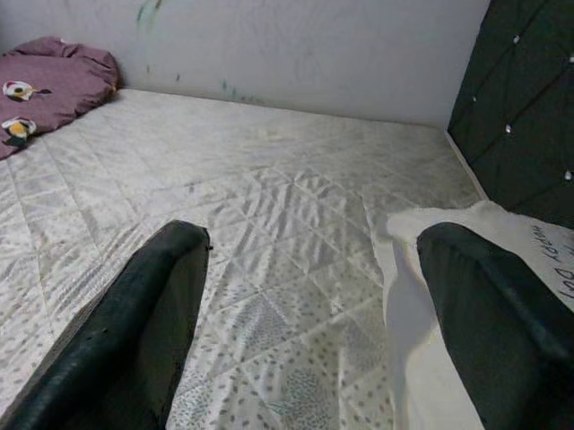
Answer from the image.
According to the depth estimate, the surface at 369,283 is 64.3cm from the camera.
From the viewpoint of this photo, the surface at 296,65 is 128.8cm away.
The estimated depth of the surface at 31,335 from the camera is 50.9cm.
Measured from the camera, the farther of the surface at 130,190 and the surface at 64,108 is the surface at 64,108.
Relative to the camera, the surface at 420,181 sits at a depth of 96.0cm.
